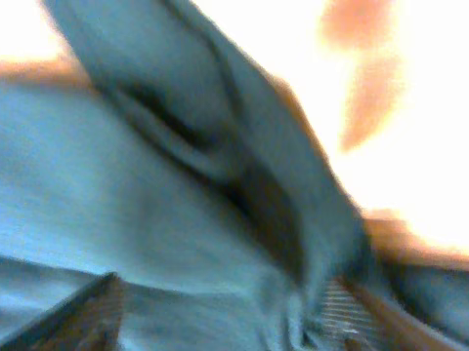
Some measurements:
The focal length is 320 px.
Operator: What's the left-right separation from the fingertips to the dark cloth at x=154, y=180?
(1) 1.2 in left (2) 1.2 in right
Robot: (1) 1.2 in left
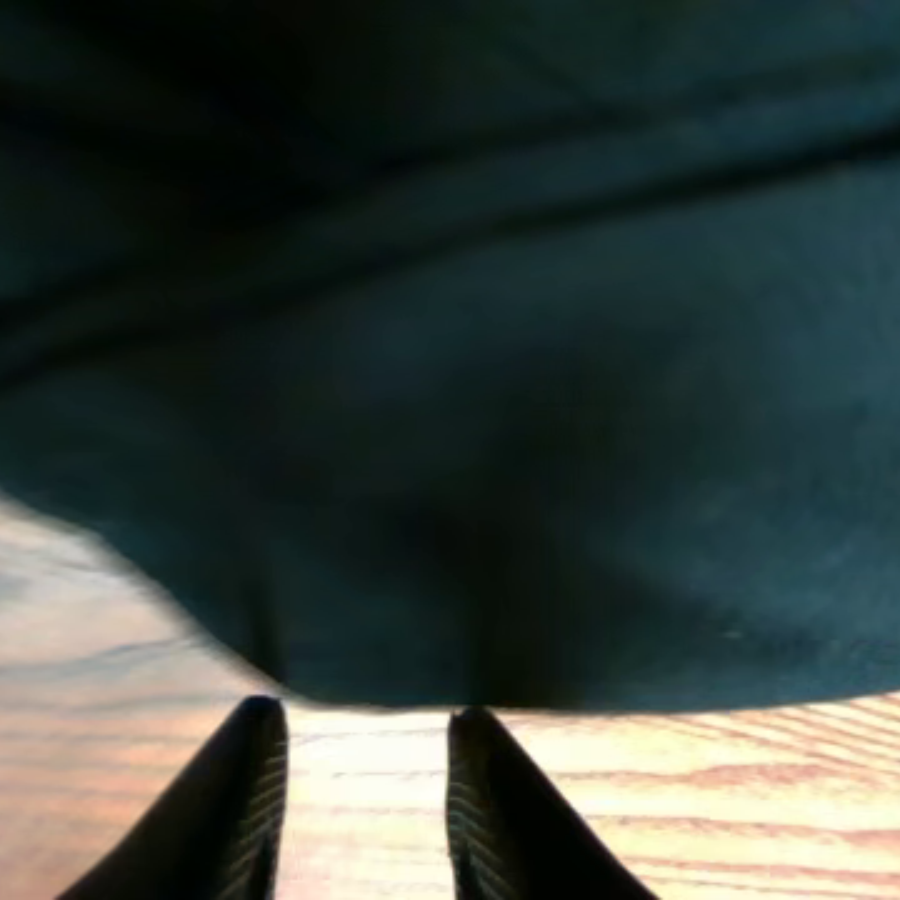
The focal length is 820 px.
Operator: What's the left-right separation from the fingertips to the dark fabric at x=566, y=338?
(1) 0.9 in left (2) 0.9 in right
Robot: (2) 0.9 in right
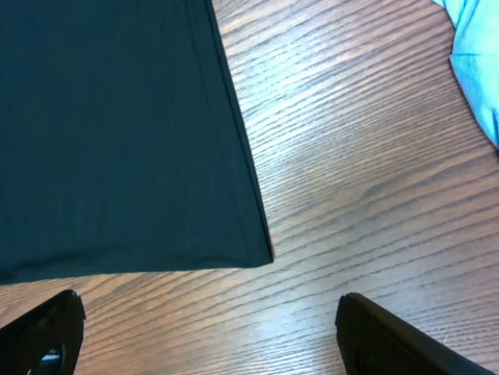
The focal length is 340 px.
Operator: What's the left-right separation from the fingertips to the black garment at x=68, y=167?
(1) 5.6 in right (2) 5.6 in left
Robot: (2) 5.6 in left
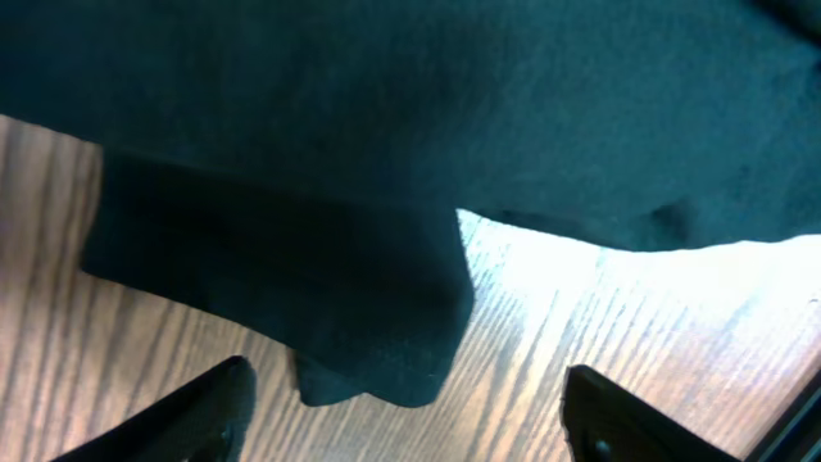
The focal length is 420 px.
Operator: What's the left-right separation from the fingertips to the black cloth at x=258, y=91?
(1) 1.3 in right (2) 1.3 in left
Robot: (2) 1.3 in left
